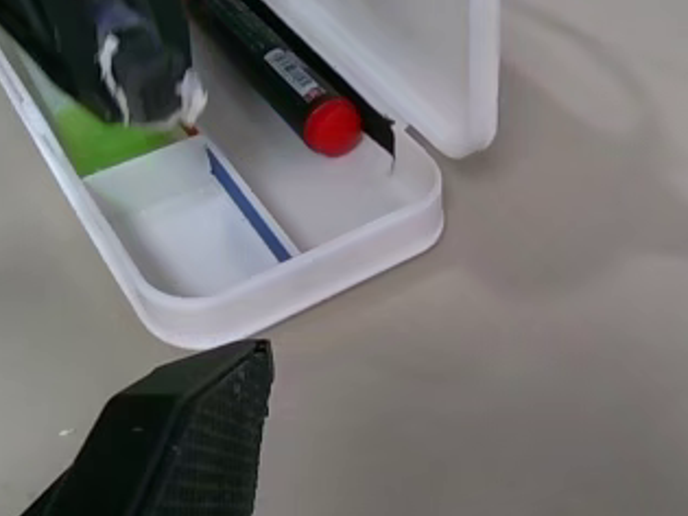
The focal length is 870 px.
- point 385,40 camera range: 25.8 centimeters.
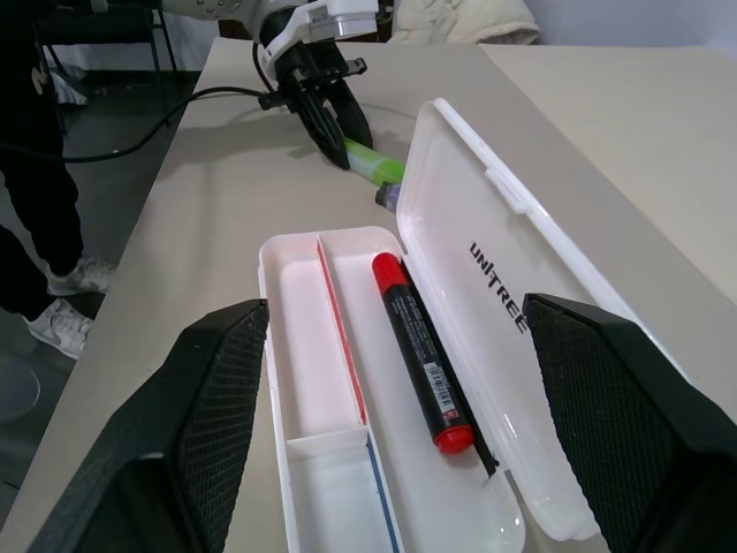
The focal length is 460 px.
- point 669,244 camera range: 32.7 centimeters.
